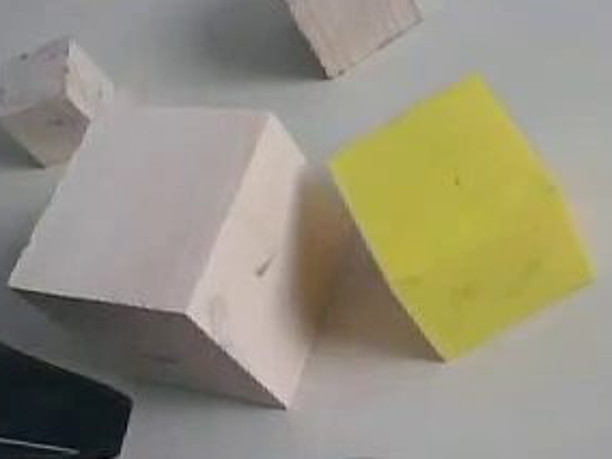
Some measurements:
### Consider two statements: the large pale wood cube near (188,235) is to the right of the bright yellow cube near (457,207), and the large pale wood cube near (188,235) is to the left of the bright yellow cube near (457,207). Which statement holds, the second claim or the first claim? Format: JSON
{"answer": "the second claim"}

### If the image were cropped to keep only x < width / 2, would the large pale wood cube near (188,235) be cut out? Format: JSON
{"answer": "no"}

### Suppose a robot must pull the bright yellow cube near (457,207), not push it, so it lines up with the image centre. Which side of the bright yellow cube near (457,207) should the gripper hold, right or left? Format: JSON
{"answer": "left"}

